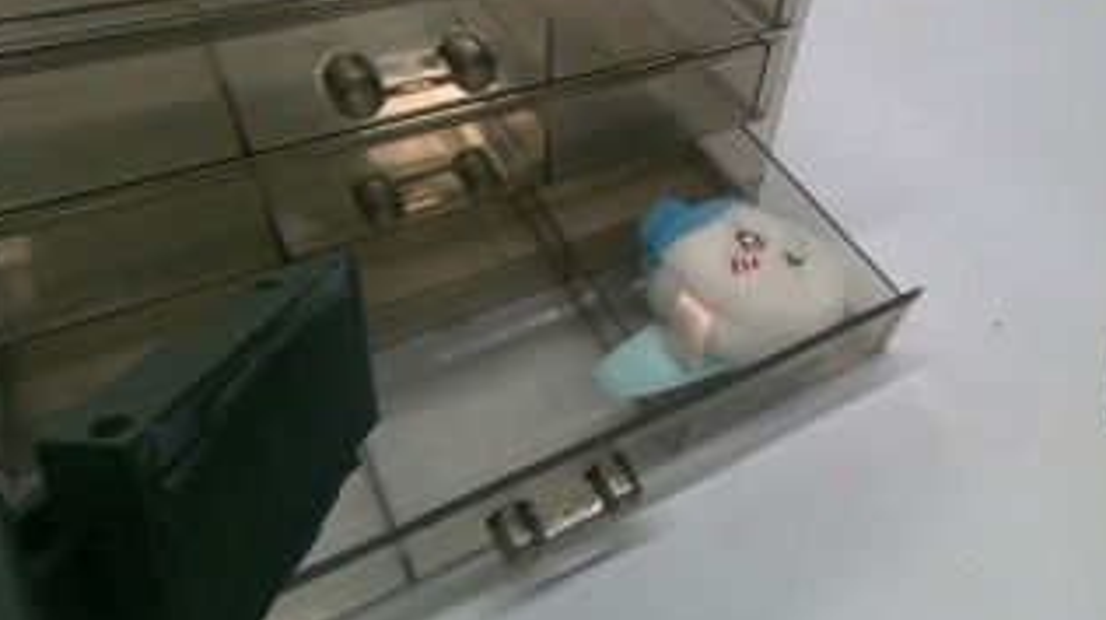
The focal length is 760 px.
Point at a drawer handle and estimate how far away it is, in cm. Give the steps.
Position in the image: (530, 523)
Edge pixels: (499, 542), (634, 475)
Apparent size = √((634 − 499)² + (542 − 475)²) = 151 px
True size ≈ 3.4 cm
Distance = focal length × true size ÷ apparent size = 760 × 3.4 ÷ 151 = 17.1 cm
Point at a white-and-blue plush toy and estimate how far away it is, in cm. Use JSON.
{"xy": [740, 278], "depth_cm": 19.1}
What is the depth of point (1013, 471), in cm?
20.5
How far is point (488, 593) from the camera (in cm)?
17.1
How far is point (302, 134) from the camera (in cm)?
16.6
